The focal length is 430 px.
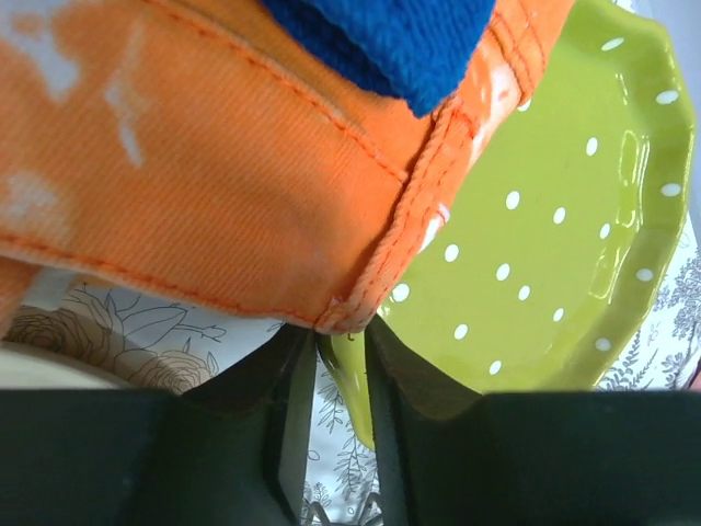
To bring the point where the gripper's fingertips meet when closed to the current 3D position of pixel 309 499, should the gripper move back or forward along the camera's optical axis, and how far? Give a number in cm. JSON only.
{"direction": "forward", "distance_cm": 4.2}

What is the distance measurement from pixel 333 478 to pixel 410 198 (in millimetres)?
151

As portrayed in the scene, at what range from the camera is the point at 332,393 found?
0.178 metres

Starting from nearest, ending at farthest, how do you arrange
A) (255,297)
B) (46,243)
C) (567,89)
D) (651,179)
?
(46,243)
(255,297)
(567,89)
(651,179)

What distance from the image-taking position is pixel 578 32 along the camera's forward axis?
158 mm

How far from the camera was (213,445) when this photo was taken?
4.7 centimetres

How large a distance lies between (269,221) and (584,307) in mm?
209

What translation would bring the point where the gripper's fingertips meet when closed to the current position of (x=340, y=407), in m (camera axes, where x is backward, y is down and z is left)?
(-0.033, 0.041, -0.001)

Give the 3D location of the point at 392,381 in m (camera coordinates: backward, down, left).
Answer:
(-0.084, 0.023, -0.010)

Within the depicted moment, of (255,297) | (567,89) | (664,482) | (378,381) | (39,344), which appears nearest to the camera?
(664,482)

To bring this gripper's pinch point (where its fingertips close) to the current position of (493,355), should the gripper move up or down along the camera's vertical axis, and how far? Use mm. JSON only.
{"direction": "down", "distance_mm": 25}

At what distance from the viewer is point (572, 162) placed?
18.9 centimetres

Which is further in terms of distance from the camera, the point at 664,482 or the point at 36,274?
the point at 36,274

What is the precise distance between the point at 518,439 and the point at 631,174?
0.225m

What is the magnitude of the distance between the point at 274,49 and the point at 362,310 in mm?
57

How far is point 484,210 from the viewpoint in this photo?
177 mm

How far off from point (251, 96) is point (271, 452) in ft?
0.189

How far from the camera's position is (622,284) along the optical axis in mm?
225

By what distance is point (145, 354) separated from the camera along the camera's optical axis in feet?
0.446

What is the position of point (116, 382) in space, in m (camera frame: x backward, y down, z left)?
(-0.121, 0.033, 0.064)

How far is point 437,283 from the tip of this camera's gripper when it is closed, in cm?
5.1

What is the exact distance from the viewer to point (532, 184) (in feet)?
0.601

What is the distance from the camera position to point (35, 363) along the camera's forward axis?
0.110 m

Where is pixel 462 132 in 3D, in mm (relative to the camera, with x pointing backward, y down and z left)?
(-96, -30, -27)

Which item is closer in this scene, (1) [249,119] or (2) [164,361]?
(1) [249,119]

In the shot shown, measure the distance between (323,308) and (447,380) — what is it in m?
0.030

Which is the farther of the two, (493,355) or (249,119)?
(493,355)
